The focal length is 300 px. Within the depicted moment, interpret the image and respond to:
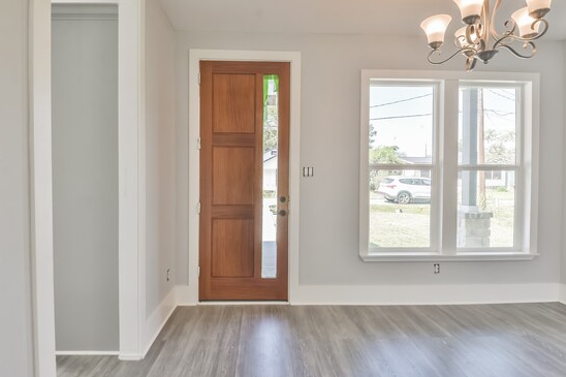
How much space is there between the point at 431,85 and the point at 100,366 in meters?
3.80

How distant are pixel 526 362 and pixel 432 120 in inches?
85.7

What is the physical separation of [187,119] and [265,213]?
1233 millimetres

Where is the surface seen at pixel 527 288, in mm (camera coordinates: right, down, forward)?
(2528, 1036, 3335)

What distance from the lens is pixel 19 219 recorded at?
102 centimetres

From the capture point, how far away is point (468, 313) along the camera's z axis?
302 centimetres

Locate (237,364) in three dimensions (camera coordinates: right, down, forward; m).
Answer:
(-0.32, 1.20, 2.10)

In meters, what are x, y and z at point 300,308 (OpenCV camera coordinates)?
(0.16, 1.17, 3.02)

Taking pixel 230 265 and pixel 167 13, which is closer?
pixel 167 13

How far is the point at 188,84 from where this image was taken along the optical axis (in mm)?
2943

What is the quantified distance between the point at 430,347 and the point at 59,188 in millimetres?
2969

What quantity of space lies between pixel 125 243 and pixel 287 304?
173 centimetres

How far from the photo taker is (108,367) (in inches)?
79.6

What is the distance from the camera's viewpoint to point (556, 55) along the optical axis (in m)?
3.28

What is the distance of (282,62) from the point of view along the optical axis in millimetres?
3035

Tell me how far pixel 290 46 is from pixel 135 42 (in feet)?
5.07

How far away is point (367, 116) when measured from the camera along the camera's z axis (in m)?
3.08

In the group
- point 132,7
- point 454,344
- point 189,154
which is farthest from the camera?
point 189,154

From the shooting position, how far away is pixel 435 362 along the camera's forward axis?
221 centimetres

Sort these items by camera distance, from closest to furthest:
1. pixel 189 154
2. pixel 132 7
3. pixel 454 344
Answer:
pixel 132 7, pixel 454 344, pixel 189 154

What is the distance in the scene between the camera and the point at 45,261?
114 cm

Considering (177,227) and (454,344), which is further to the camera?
(177,227)
